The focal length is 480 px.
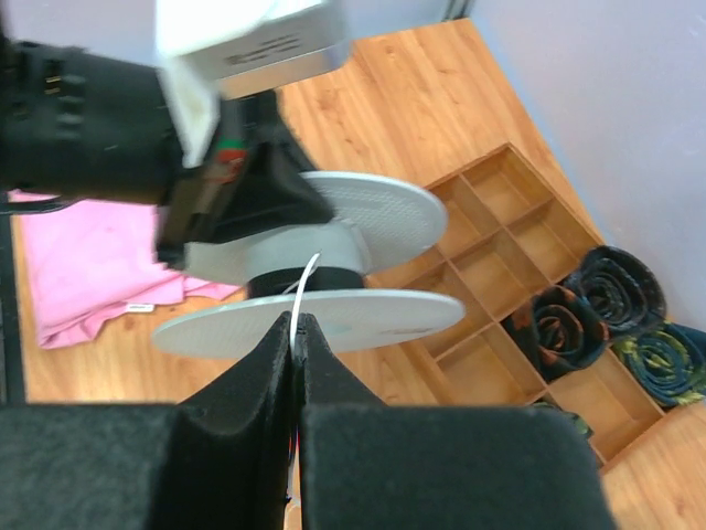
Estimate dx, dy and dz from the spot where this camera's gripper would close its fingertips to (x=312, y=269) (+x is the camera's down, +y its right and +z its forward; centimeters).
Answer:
(-1.6, -0.7, 13.4)

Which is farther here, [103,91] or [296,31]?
[103,91]

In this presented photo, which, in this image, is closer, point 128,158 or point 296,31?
point 296,31

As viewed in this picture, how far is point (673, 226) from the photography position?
21.28 inches

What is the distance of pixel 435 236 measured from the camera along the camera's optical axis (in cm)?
33.4

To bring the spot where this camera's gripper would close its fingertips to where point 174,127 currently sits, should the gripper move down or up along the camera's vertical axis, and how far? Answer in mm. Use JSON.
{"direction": "up", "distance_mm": 70}

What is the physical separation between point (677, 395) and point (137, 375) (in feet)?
1.845

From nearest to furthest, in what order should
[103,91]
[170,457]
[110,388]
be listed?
[170,457] → [103,91] → [110,388]

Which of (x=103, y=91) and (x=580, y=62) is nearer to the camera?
(x=103, y=91)

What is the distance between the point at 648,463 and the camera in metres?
0.526

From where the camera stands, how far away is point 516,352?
1.677ft

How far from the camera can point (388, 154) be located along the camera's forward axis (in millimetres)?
646

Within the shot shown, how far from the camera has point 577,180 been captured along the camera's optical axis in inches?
25.82

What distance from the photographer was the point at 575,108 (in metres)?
0.627

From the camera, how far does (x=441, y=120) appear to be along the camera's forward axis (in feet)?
2.229

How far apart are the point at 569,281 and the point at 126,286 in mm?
488

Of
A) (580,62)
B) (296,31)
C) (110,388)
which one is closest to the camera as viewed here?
(296,31)

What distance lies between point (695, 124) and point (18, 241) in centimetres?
74.7

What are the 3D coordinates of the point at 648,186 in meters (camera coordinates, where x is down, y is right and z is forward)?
(-0.089, 0.331, 0.556)

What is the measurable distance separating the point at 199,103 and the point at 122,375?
1.462 ft

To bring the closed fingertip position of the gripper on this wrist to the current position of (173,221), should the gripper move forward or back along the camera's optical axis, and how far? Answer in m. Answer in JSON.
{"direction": "forward", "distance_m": 0.044}

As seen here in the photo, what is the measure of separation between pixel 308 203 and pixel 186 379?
13.23 inches

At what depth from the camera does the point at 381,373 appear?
52.9 centimetres

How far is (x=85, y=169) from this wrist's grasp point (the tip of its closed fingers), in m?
0.097

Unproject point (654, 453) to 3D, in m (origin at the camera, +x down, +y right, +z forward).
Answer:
(0.202, 0.322, 0.531)

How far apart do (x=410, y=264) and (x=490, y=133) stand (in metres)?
0.244

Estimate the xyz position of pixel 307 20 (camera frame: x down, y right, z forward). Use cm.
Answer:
(-6.0, -1.1, 11.5)
